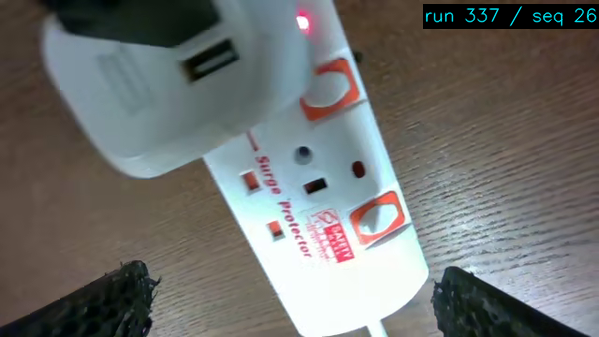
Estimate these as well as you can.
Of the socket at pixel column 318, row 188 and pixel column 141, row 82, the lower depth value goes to pixel column 141, row 82.
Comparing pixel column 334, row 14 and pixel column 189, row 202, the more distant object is pixel column 189, row 202.
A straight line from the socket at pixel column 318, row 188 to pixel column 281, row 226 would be 0.9 inches long.
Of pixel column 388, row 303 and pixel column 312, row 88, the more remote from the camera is pixel column 388, row 303.
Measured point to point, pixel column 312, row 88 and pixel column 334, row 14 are 1.0 inches apart.
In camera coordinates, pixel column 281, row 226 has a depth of 4.8 inches.
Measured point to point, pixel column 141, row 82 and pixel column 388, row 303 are 4.9 inches apart.
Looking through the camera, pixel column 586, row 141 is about 5.2 inches away.
